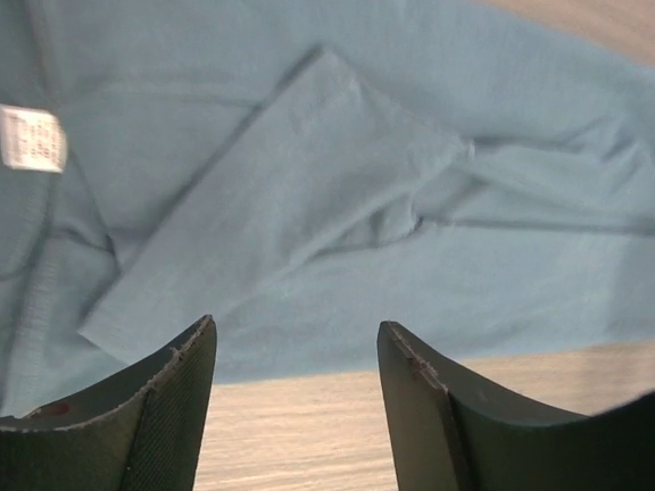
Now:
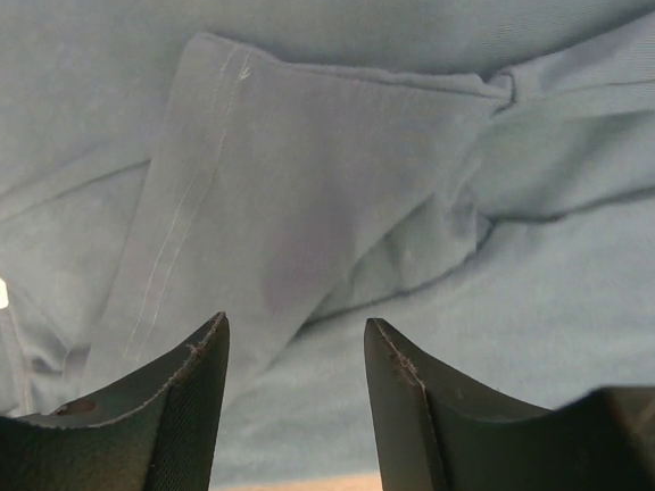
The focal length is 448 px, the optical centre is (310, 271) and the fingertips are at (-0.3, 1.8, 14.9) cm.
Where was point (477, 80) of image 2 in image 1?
[456, 140]
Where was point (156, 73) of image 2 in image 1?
[285, 55]
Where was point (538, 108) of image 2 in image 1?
[466, 164]
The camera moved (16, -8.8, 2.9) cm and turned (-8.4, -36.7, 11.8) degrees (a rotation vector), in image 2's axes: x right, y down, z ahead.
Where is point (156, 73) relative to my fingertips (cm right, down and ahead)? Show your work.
Match in image 1: (285, 55)
Lens distortion: small
Corrected for the turn = (285, 55) rotated by (8.4, 36.7, -11.8) degrees = (547, -101)
Disparity in x = 547 - 156 = 391 px
Pixels from centre = 547 - 310 = 237 px
Depth = (focal length * move right - pixels from centre * move ahead) / disparity = (448 * 16 - 237 * 2.9) / 391 = (7168 - 687.3) / 391 = 6480.7 / 391 = 16.6 cm
Right of the camera = (x - centre x) * depth / focal length = (156 - 310) * 16.6 / 448 = -5.7 cm
Down from the camera = (y - centre y) * depth / focal length = (73 - 271) * 16.6 / 448 = -7.3 cm
From the fingertips = (right, down, depth) - fingertips = (-5.7, -7.3, 16.6) - (-0.3, 1.8, 14.9) = (-5.4, -9.1, 1.7) cm
Would the fingertips close on that exact spot? no
